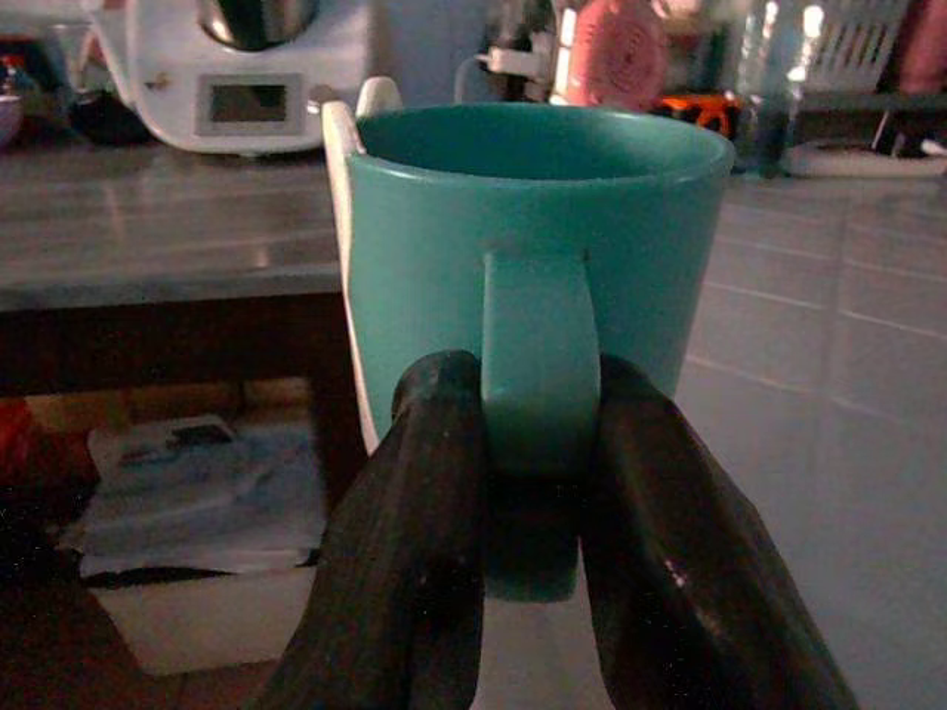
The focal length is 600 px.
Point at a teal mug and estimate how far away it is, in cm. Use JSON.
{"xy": [534, 237], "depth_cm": 8.8}
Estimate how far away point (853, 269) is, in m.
0.396
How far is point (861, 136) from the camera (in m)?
0.763
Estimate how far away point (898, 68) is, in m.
0.773
